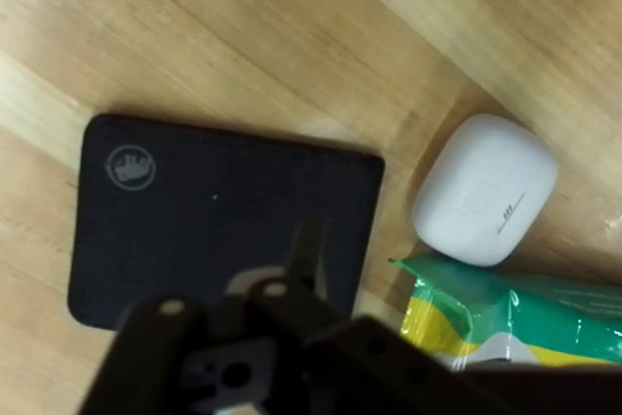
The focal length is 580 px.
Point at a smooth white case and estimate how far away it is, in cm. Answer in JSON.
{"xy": [490, 182], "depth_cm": 22.9}
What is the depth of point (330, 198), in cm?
24.1
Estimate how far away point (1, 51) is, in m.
0.22
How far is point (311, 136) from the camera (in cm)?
24.5
